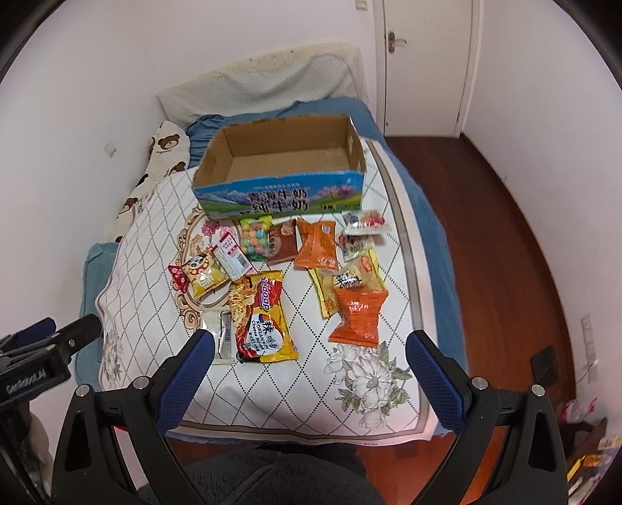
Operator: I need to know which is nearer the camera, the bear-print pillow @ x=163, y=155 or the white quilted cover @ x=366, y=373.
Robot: the white quilted cover
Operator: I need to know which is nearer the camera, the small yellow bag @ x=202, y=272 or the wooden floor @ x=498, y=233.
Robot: the small yellow bag
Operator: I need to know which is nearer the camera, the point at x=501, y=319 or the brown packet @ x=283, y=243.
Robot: the brown packet @ x=283, y=243
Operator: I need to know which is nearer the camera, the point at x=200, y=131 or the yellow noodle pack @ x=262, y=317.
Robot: the yellow noodle pack @ x=262, y=317
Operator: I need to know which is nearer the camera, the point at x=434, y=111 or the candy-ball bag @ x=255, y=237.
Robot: the candy-ball bag @ x=255, y=237
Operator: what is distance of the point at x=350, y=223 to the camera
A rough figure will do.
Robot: 45cm
